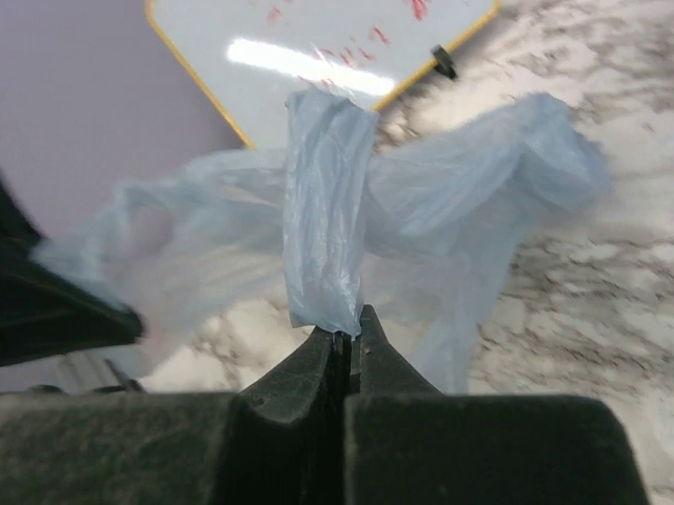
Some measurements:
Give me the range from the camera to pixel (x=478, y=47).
21.4 inches
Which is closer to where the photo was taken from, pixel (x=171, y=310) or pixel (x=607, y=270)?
Pixel (x=171, y=310)
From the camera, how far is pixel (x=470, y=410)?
1.2 inches
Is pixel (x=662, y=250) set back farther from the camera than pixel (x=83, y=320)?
Yes
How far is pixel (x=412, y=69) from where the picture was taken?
21.3 inches
